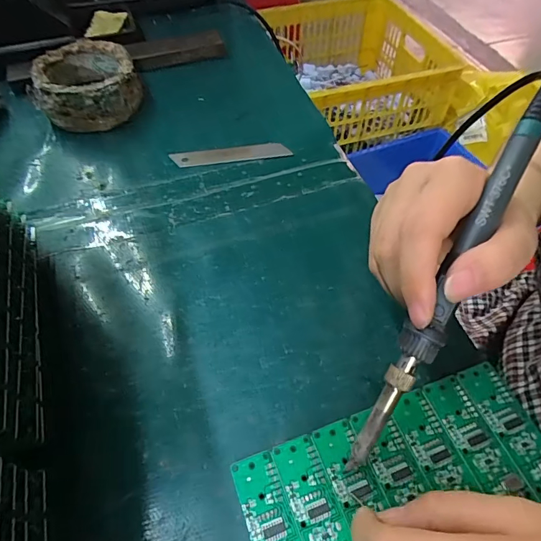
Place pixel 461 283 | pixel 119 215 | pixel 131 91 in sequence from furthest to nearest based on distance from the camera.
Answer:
1. pixel 131 91
2. pixel 119 215
3. pixel 461 283

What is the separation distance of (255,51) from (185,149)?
6.50 inches

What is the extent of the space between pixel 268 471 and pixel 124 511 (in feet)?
0.239

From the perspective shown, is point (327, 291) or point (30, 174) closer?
point (327, 291)

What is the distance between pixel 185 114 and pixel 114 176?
0.092 metres

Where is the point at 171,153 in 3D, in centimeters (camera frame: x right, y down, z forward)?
(-8.3, -9.8, 34.4)

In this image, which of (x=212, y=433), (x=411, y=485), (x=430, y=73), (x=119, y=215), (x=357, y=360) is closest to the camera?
(x=411, y=485)

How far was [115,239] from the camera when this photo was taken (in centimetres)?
29.3

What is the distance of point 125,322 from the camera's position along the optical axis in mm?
259

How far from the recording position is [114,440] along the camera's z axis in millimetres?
219

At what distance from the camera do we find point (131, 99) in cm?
36.0

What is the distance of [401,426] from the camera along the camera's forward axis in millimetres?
211

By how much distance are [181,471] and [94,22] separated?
43.5cm

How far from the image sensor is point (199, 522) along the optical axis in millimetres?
198

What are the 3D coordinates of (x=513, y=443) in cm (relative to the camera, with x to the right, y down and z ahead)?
(12.1, 8.6, 20.5)

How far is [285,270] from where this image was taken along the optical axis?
11.08 inches

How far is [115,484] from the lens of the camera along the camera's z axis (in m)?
0.207

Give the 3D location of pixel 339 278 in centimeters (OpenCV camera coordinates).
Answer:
(4.6, 0.6, 27.8)

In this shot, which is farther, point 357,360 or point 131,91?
point 131,91

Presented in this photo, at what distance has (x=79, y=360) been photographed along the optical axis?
24.5 cm

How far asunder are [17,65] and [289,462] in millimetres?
426

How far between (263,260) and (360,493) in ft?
0.499
